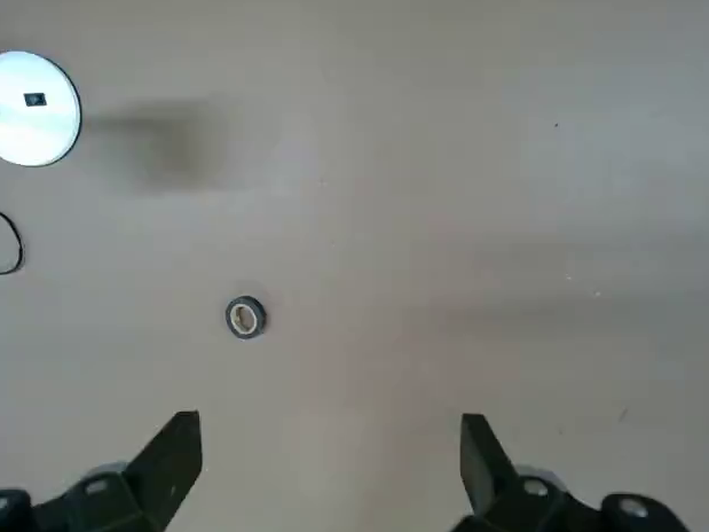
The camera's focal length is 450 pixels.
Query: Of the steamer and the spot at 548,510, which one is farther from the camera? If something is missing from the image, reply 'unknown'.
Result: unknown
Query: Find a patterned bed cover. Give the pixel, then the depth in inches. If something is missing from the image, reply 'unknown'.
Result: unknown
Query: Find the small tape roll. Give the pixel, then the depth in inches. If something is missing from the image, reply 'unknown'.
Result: 243,318, 23.1 in
